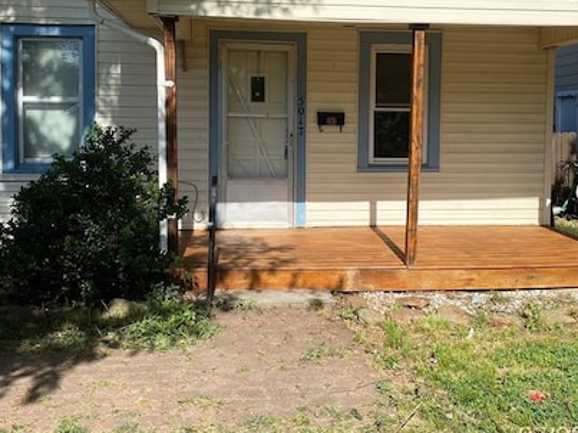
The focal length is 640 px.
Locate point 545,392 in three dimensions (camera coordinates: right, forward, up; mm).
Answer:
(1555, 3878, -1061)

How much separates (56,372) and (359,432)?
2.06m

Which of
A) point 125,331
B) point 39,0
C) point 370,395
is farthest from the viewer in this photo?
point 39,0

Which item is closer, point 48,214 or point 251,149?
point 48,214

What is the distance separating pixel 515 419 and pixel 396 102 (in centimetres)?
496

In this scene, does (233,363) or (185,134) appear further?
(185,134)

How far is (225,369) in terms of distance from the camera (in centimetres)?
434

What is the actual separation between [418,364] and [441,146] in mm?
4100

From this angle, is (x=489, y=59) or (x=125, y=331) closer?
(x=125, y=331)

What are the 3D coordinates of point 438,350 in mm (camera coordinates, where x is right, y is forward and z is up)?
(1053, 4543, -942)

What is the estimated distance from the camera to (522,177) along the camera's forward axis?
8.03 meters

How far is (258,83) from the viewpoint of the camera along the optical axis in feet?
25.2

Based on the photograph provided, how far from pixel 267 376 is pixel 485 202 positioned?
15.8 ft

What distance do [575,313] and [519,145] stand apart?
3103mm

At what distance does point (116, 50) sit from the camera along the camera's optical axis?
739cm

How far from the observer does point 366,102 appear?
7.70 m

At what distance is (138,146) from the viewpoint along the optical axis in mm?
7527

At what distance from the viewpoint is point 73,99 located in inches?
295

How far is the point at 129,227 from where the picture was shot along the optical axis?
5300 mm

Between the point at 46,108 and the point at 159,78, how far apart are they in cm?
248

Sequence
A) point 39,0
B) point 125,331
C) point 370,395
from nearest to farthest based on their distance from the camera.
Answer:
point 370,395 → point 125,331 → point 39,0

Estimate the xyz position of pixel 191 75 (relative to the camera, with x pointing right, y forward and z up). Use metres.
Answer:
(-1.13, 7.46, 1.64)

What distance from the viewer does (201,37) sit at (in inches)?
291
